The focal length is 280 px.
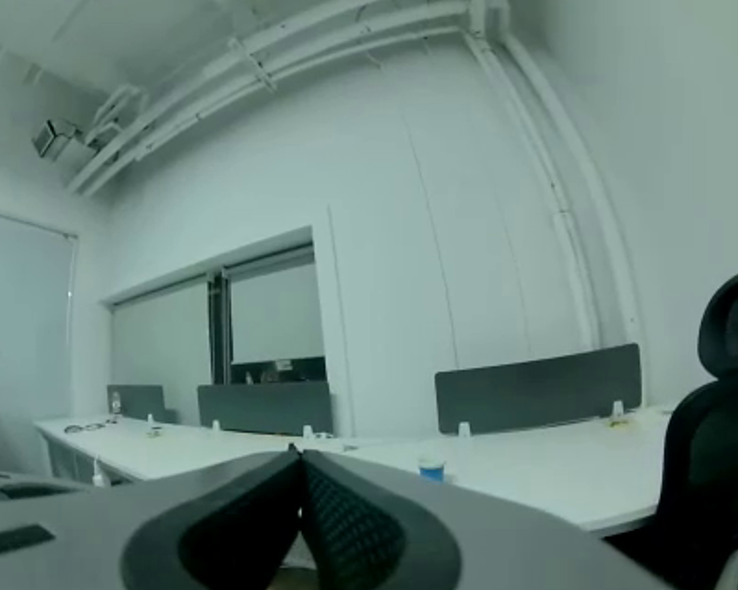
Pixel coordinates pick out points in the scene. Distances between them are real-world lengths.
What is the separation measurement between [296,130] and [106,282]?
2.034 m

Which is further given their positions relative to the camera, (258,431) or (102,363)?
(102,363)

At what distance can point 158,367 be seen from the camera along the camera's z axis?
5.355 ft

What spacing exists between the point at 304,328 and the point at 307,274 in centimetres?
30.3

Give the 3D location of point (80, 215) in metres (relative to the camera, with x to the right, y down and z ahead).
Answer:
(-2.488, -0.780, 1.646)

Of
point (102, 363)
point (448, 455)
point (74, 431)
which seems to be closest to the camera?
point (448, 455)

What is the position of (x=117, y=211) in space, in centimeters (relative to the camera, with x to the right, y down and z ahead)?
(-223.7, -82.3, 188.7)

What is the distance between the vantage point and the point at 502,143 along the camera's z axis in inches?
49.25

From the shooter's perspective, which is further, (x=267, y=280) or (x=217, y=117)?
(x=217, y=117)

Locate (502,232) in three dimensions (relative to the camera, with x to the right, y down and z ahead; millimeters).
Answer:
(574, -269, 1190)

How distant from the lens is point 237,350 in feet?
5.137

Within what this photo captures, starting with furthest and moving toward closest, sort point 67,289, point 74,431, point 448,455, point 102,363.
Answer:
point 102,363 > point 67,289 > point 74,431 > point 448,455

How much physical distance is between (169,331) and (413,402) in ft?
5.524

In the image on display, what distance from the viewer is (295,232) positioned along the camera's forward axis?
4.672 ft

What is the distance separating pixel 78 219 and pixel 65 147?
0.654m

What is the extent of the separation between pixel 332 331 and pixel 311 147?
1.038 meters

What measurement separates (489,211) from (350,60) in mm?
1329

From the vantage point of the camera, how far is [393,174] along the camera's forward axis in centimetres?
134.0

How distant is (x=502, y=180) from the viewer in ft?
4.020

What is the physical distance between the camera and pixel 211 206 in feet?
5.175

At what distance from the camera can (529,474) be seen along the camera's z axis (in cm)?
62.5

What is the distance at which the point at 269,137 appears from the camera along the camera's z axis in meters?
1.564
